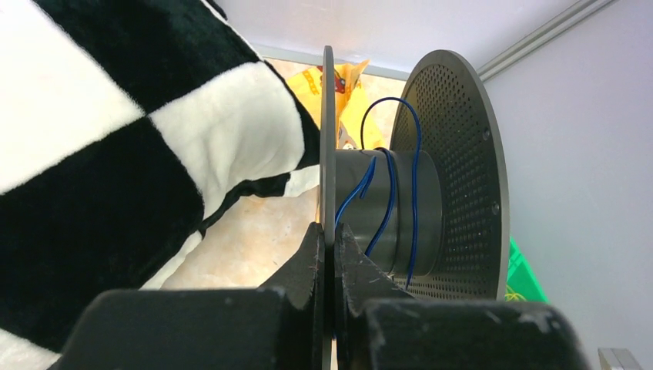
* **the spot at (x=567, y=166) to the dark grey spool near (x=450, y=154) dist (inches):** 26
* **distant one of the spot at (x=567, y=166), the spot at (x=430, y=223):** spot at (x=567, y=166)
* **deeper of the spot at (x=234, y=144) and the dark grey spool near (x=450, y=154):** spot at (x=234, y=144)
* **measured distance the spot at (x=611, y=85) to the spot at (x=234, y=144) (inches):** 27
* **the spot at (x=611, y=85) z distance from camera (inches):** 24
* **distance from camera to the spot at (x=100, y=277) (inches):** 10
* **nearer item, the spot at (x=180, y=75) vs the spot at (x=299, y=273):** spot at (x=299, y=273)
